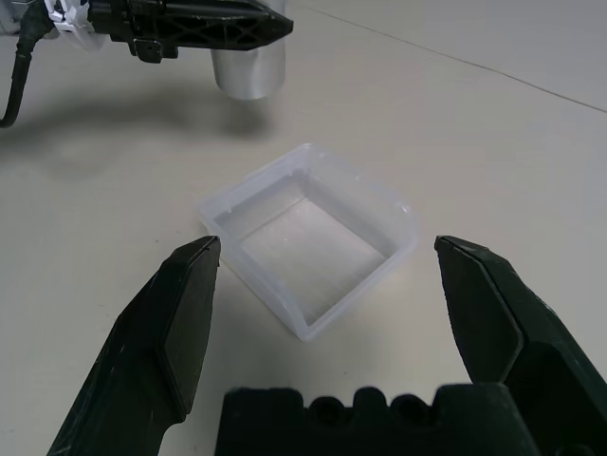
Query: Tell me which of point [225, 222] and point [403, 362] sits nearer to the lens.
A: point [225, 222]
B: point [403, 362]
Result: B
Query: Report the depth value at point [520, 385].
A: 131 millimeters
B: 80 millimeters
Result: B
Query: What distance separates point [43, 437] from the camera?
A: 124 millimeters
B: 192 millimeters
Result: B
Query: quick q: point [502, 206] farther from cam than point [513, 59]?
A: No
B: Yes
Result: A
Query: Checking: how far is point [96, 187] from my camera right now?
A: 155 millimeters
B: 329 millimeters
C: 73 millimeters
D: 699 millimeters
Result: B
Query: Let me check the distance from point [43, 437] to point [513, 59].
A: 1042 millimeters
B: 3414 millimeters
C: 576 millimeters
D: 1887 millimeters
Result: C
